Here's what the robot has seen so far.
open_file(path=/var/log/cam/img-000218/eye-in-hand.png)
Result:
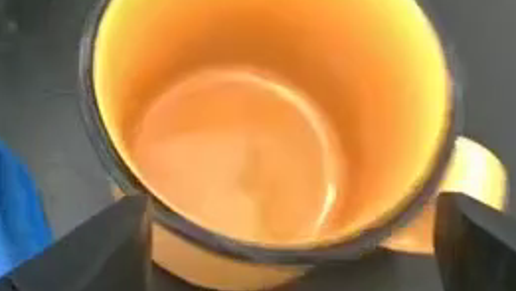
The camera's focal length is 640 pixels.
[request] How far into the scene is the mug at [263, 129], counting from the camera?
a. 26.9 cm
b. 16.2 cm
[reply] a
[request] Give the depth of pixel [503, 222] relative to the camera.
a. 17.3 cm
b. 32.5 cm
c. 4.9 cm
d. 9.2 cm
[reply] d
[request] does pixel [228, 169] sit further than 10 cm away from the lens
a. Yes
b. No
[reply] a
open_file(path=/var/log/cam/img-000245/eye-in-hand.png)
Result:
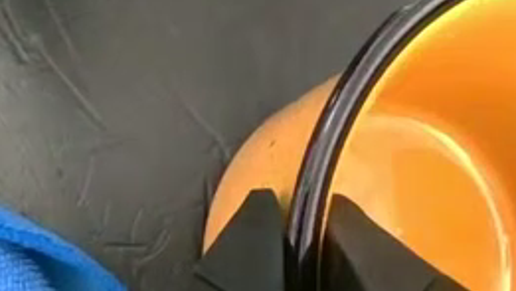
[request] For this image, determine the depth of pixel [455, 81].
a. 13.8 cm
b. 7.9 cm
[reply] a
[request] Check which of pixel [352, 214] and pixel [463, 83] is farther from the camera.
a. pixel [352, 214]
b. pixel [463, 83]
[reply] b
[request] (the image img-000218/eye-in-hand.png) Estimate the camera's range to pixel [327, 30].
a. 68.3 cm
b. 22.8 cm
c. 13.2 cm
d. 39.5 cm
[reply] b
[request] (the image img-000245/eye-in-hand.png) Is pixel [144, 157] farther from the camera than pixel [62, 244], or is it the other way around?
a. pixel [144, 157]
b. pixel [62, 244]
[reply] a
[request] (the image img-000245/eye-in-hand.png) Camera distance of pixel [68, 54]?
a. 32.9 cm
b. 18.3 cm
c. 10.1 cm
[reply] b
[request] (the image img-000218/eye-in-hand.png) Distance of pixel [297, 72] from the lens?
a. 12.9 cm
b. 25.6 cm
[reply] b
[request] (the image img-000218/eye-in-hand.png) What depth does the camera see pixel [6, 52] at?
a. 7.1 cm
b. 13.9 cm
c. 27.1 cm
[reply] c
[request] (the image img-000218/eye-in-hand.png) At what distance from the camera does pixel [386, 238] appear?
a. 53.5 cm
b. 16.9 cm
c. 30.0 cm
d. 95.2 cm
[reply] b
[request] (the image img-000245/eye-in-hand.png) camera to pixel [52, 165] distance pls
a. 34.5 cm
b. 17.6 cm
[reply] b
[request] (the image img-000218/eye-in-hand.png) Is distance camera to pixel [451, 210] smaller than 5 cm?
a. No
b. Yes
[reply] a
